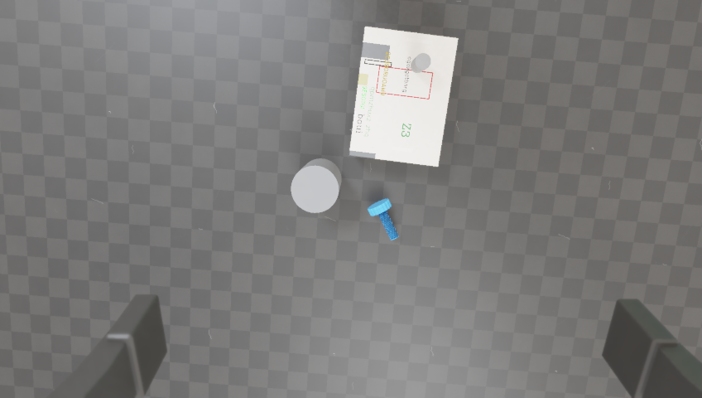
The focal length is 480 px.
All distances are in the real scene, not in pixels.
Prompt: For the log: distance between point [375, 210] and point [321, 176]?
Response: 6cm

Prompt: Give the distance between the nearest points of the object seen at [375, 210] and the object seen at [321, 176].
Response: 3cm

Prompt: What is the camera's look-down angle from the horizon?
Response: 80 degrees

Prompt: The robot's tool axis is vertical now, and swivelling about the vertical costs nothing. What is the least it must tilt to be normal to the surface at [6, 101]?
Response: 0 degrees

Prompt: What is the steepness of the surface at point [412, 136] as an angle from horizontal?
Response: 0 degrees

